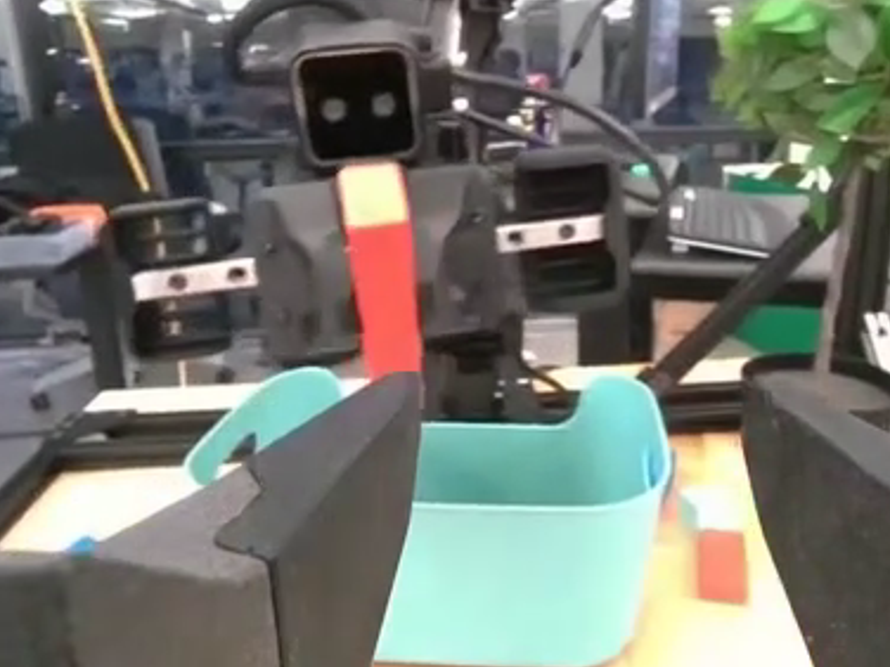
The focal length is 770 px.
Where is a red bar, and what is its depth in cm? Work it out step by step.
Location: (379, 280)
Opposite edges: (351, 273), (414, 263)
Apparent size = sqrt((414 - 351)^2 + (273 - 263)^2) = 64 px
True size ≈ 1.7 cm
Depth = focal length * true size / apparent size = 770 * 1.7 / 64 = 20.5 cm
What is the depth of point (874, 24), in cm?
45.8
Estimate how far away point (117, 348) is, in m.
2.21
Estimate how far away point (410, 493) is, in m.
0.10
